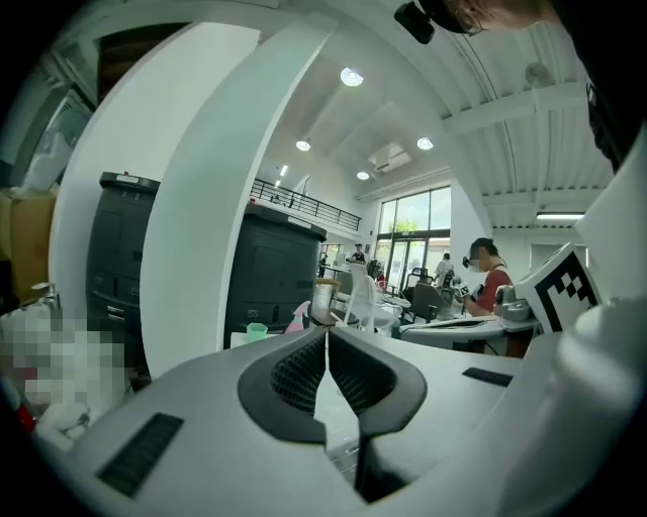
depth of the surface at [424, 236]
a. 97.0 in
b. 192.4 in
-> b
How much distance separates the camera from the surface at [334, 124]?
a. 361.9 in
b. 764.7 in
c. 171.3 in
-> c
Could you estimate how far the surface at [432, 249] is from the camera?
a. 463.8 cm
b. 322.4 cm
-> a
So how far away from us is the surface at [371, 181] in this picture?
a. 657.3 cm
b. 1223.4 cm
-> a
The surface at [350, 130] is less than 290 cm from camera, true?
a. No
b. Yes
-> a
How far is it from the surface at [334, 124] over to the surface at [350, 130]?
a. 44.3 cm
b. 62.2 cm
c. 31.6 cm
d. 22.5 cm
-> b
